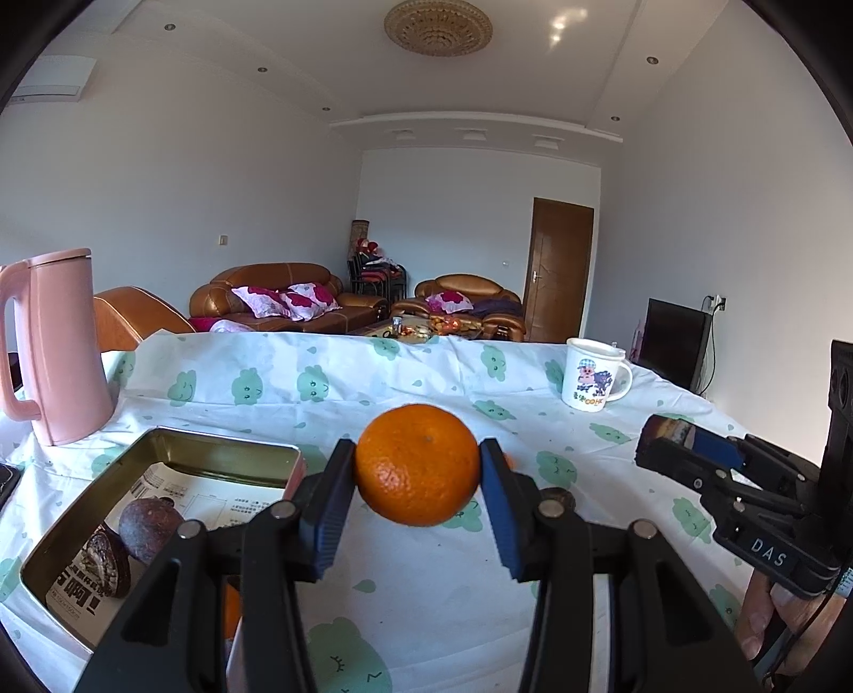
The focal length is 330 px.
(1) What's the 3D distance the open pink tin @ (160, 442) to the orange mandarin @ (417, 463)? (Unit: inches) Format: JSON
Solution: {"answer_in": 10.1}
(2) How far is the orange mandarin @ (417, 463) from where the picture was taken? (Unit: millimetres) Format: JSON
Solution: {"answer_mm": 100}
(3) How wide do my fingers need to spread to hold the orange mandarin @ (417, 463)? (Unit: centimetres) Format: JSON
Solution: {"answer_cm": 4.2}
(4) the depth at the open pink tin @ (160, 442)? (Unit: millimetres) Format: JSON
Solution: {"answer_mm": 215}
